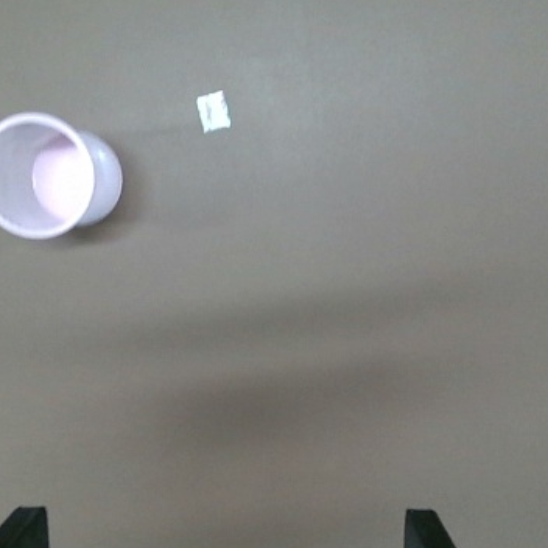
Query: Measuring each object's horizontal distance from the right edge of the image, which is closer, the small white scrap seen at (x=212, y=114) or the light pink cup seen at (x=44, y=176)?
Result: the small white scrap
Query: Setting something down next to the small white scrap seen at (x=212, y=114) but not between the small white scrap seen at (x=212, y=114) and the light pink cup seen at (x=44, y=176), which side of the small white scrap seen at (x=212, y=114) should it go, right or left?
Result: right
